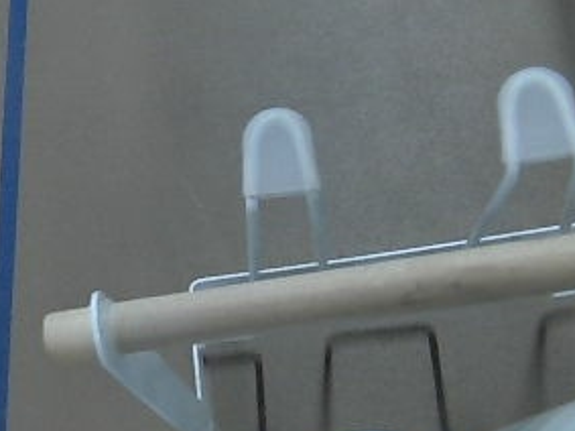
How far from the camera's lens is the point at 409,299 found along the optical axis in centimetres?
22.2

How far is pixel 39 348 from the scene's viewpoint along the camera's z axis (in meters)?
0.412

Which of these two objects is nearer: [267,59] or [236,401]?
[236,401]

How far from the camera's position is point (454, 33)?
1.443 ft

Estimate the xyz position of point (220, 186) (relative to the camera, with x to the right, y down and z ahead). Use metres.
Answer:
(-0.030, -0.013, 0.429)

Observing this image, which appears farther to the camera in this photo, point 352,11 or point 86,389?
point 352,11

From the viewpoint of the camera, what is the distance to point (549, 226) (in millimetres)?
400

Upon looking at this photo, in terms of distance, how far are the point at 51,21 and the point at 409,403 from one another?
26.1 centimetres

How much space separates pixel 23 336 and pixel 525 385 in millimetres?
217

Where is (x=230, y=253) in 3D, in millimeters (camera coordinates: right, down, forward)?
(-25, 17, 416)

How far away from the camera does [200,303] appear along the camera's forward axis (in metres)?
0.224

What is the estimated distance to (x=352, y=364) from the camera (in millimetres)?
387

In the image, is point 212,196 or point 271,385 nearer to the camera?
point 271,385

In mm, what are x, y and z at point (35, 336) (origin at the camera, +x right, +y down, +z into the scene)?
(-114, 54, 415)

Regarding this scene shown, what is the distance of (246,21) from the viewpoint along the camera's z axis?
0.459 meters

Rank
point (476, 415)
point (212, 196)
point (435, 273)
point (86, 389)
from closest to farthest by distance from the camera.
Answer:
point (435, 273) → point (476, 415) → point (86, 389) → point (212, 196)

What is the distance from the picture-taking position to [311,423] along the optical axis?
0.381m

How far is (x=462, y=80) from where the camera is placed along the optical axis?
431 millimetres

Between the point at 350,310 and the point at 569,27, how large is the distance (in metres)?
0.256

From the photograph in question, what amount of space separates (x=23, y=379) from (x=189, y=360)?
0.078 meters

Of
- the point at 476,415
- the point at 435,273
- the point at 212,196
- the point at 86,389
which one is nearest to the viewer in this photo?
the point at 435,273

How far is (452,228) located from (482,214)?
14 mm

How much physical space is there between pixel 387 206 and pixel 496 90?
0.228 feet
